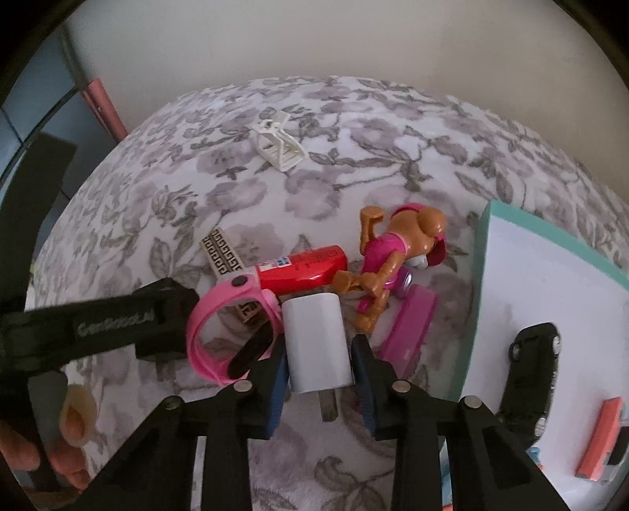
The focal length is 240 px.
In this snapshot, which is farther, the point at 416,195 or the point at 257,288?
the point at 416,195

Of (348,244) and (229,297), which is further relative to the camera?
(348,244)

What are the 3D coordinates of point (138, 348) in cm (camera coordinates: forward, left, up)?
(11.9, 11.6, -4.6)

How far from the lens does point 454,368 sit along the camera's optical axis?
11.6 centimetres

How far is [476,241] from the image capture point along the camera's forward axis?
5.63 inches

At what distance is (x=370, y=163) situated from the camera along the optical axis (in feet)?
0.64

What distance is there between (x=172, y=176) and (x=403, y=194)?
10.03 inches

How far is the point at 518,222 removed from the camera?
0.406ft

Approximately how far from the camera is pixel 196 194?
21.6 cm

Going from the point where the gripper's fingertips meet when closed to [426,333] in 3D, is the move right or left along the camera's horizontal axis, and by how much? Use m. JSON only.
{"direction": "right", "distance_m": 0.062}

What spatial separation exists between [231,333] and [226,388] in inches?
2.98

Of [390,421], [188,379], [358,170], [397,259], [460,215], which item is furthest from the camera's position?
[358,170]

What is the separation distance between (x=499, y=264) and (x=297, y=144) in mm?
194

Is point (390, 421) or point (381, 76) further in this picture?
point (381, 76)

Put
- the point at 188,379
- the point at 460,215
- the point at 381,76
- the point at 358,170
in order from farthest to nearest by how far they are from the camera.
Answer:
the point at 381,76
the point at 358,170
the point at 460,215
the point at 188,379

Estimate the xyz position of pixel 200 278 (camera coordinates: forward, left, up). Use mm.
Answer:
(168, 89, -1)

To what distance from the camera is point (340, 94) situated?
0.28 meters

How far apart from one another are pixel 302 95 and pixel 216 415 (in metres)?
0.40

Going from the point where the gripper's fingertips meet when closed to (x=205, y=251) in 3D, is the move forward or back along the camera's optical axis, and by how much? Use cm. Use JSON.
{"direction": "forward", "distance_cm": 3.2}

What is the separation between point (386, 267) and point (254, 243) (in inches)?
4.09

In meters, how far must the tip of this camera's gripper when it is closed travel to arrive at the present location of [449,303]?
0.08

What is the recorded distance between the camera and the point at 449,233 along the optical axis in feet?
0.50

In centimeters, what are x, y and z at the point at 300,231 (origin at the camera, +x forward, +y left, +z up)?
(17.2, 1.3, 3.3)

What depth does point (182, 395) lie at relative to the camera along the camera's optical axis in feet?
0.43

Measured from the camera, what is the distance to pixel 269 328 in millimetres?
133

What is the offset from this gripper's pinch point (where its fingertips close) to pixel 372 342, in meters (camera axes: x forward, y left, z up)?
(0.003, -0.029, -0.001)

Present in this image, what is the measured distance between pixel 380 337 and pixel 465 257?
3.23 inches
